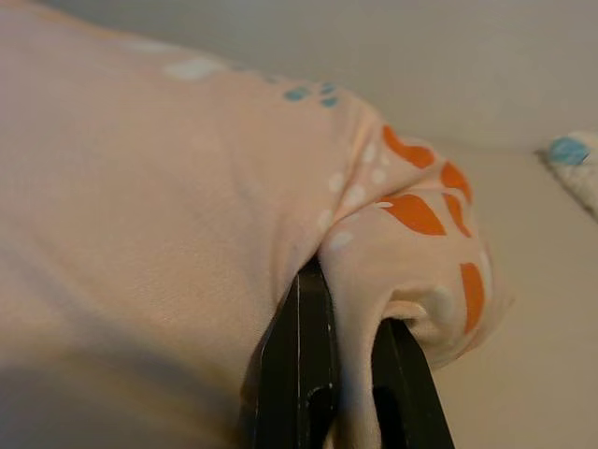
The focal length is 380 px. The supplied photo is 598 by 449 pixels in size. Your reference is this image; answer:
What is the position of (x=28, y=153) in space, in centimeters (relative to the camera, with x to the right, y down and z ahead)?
(-6.7, -1.6, 9.0)

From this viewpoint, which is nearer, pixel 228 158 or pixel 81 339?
pixel 81 339

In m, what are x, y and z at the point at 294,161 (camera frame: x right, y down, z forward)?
(-0.002, -0.017, 0.110)

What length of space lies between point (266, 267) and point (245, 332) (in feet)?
0.053

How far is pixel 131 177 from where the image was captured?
92mm

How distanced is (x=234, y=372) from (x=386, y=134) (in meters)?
0.093

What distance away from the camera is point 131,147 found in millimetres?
98

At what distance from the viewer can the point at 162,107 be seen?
0.108 meters

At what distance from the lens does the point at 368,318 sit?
7.1 centimetres

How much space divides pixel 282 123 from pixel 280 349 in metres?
0.071

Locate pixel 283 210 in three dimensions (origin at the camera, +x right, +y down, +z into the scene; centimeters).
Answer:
(-0.4, -0.2, 9.8)

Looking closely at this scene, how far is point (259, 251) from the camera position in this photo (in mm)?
91

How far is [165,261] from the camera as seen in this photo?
0.274ft

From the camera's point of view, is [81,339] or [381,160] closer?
[81,339]

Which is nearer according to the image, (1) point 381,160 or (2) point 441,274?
(2) point 441,274

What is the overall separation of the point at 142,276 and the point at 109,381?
21 millimetres

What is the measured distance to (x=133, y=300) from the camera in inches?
3.03

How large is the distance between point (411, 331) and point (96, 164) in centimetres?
8.5

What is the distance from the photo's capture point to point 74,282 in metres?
0.076

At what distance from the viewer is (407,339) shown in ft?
0.242
